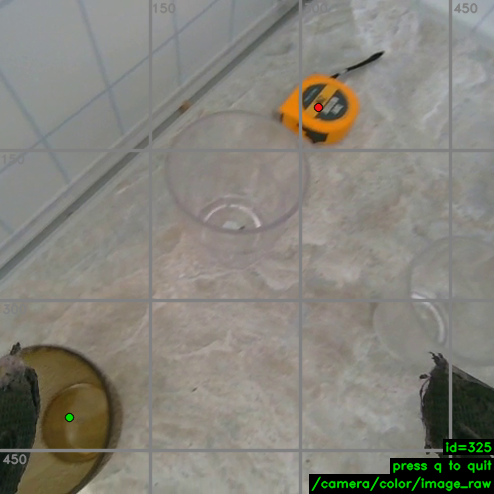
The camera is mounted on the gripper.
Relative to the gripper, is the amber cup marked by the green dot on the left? Yes
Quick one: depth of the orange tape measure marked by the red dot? The camera is 34.0 centimetres from the orange tape measure marked by the red dot.
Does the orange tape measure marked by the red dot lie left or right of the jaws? right
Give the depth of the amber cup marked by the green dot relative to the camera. Estimated at 25.8 centimetres.
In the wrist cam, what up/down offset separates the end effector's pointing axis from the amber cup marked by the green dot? Should be 14.2 centimetres down.
